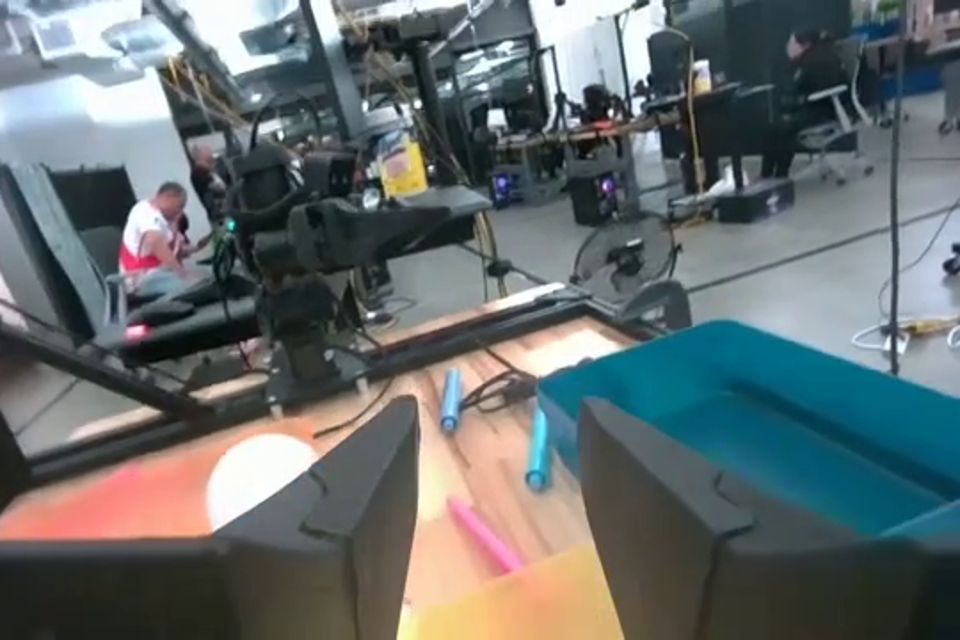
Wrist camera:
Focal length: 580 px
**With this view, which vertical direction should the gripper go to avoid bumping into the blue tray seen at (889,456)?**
up

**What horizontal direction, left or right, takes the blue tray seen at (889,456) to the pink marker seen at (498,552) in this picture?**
left

